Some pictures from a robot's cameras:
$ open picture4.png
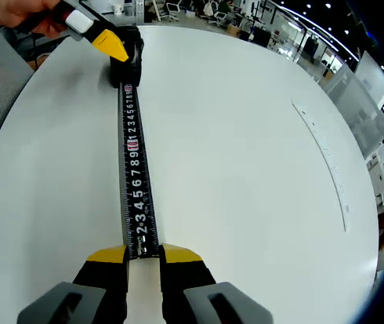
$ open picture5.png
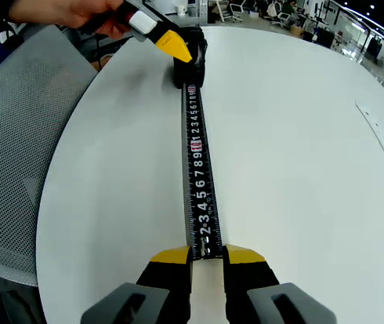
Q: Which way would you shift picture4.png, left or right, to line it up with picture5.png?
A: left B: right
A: B: right
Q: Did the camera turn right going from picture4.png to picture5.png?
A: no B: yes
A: A: no
